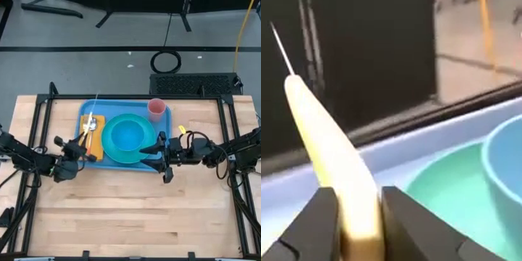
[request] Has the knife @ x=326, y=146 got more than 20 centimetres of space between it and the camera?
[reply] no
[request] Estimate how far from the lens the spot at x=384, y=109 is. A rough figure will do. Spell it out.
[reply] two hundred sixty-two centimetres
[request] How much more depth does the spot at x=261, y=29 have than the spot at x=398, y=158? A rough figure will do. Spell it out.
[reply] one hundred fifty-three centimetres
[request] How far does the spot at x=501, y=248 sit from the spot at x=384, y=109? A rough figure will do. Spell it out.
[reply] two hundred thirty-three centimetres
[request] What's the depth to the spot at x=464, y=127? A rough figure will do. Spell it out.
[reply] forty-five centimetres
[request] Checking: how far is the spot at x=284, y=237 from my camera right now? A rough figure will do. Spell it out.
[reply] seven centimetres
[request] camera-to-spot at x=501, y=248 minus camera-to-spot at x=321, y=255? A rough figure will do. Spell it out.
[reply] twenty-three centimetres
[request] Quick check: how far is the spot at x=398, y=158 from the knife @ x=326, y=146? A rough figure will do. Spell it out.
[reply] thirty centimetres
